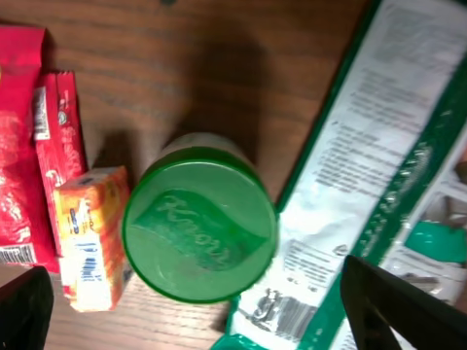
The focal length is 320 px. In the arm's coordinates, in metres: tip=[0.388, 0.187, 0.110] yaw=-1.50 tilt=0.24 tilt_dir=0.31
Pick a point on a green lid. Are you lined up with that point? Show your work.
Green lid: at (199, 229)
Going straight down, the gripper lands at: (193, 241)
Error right in the picture ≈ 0.002 m
Error up in the picture ≈ 0.005 m
Picture right, in the arm's axes = (cos(yaw), sin(yaw)) = (cos(-1.50), sin(-1.50)) = (0.071, -0.997)
Picture up, in the arm's axes = (-sin(yaw), cos(yaw)) = (0.997, 0.071)
Move = error right × picture right + error up × picture up = 0.002 × (0.071, -0.997) + 0.005 × (0.997, 0.071) = (0.005, -0.002) m
Target = tip + move = (0.388, 0.187) + (0.005, -0.002) = (0.393, 0.185) m
Length of the move = √(0.005² + (-0.002)²) = 0.005 m
Lined up (within 0.02 m)? 0.005 < 0.02, so yes
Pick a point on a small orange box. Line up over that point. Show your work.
Small orange box: at (89, 235)
Going straight down, the gripper lands at: (193, 241)
Error right in the picture ≈ -0.057 m
Error up in the picture ≈ -0.013 m
Picture right, in the arm's axes = (cos(yaw), sin(yaw)) = (cos(-1.50), sin(-1.50)) = (0.071, -0.997)
Picture up, in the arm's axes = (-sin(yaw), cos(yaw)) = (0.997, 0.071)
Move = error right × picture right + error up × picture up = -0.057 × (0.071, -0.997) + (-0.013) × (0.997, 0.071) = (-0.017, 0.056) m
Target = tip + move = (0.388, 0.187) + (-0.017, 0.056) = (0.371, 0.243) m
Length of the move = √((-0.017)² + 0.056²) = 0.059 m
Lined up before moving (within 0.02 m)? 0.059 ≥ 0.02, so no
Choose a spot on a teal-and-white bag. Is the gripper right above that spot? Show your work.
Teal-and-white bag: at (385, 185)
Going straight down, the gripper lands at: (193, 241)
Error right in the picture ≈ 0.113 m
Error up in the picture ≈ 0.009 m
Picture right, in the arm's axes = (cos(yaw), sin(yaw)) = (cos(-1.50), sin(-1.50)) = (0.071, -0.997)
Picture up, in the arm's axes = (-sin(yaw), cos(yaw)) = (0.997, 0.071)
Move = error right × picture right + error up × picture up = 0.113 × (0.071, -0.997) + 0.009 × (0.997, 0.071) = (0.017, -0.112) m
Target = tip + move = (0.388, 0.187) + (0.017, -0.112) = (0.405, 0.075) m
Length of the move = √(0.017² + (-0.112)²) = 0.113 m
Lined up (within 0.02 m)? 0.113 ≥ 0.02, so no
